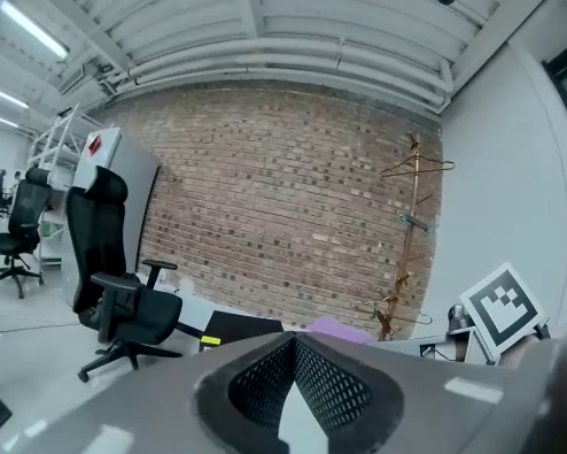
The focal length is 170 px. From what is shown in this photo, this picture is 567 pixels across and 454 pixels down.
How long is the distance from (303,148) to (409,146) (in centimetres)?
93.6

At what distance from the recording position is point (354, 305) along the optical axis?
46.35 inches

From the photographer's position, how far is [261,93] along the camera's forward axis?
147.6cm

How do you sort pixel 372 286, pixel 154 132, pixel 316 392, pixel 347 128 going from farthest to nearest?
1. pixel 154 132
2. pixel 347 128
3. pixel 372 286
4. pixel 316 392

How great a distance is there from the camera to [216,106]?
1513mm

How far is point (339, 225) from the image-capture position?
1262 millimetres

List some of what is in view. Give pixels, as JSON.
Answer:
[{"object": "fridge", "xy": [119, 178]}]

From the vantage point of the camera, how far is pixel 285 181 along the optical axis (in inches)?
52.95

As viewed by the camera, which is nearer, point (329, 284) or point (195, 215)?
point (329, 284)

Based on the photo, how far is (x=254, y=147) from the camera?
1408 mm

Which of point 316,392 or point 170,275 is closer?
point 316,392

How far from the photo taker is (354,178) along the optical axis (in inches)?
50.74

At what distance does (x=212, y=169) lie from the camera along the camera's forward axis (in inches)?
56.21

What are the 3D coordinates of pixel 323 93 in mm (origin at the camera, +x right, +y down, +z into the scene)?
(348, -1245, 1410)

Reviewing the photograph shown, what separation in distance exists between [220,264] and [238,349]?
1359mm

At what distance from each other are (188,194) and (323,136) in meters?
1.23

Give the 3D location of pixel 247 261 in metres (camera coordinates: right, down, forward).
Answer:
(-0.281, 0.262, 1.307)
